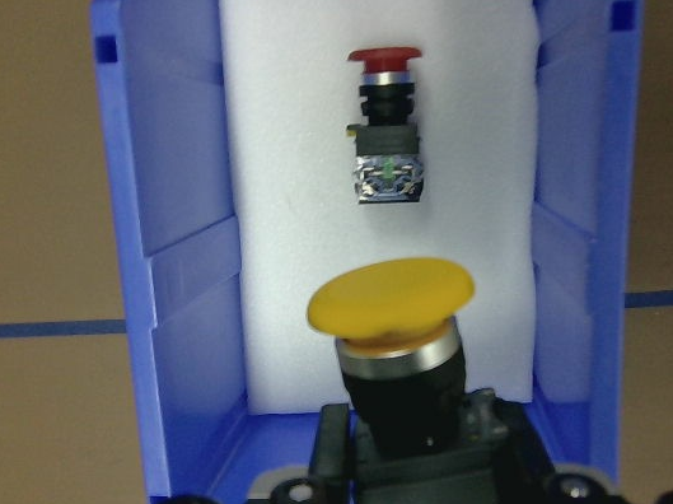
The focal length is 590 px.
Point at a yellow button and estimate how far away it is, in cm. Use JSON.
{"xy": [389, 299], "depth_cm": 14.2}
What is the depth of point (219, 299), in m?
0.319
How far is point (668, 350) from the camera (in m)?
0.374
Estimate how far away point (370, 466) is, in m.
0.137
